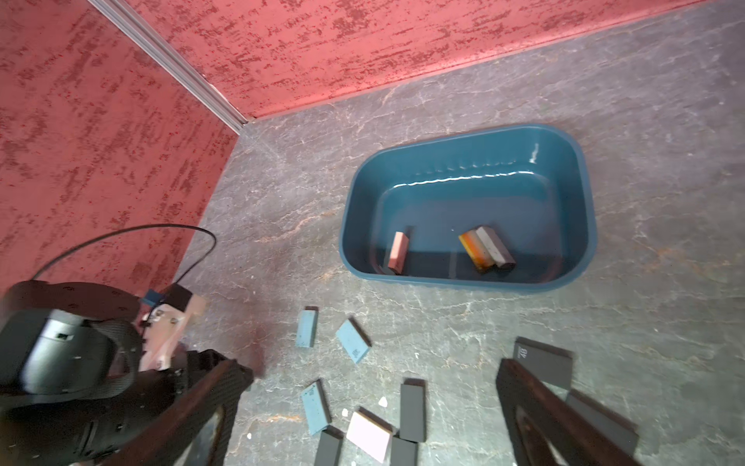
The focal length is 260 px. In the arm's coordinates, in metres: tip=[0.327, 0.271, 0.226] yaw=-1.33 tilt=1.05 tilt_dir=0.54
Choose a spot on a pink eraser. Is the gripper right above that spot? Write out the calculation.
Pink eraser: pixel (398, 250)
Where the gripper would land: (465, 384)
Offset right in the image: about -0.051 m
Offset up in the image: about 0.134 m
Image right, in the arm's axes = (cos(yaw), sin(yaw)) = (cos(-1.33), sin(-1.33)) = (0.238, -0.971)
Image up, in the arm's axes = (-sin(yaw), cos(yaw)) = (0.971, 0.238)
Move = offset right * image right + offset up * image up = -0.051 * (0.238, -0.971) + 0.134 * (0.971, 0.238) = (0.118, 0.081) m
New position = tip + move = (0.327, 0.271) + (0.118, 0.081) = (0.445, 0.352) m
Length of the move = sqrt(0.118^2 + 0.081^2) = 0.143 m
Lined up (within 0.02 m)? 0.143 >= 0.02, so no
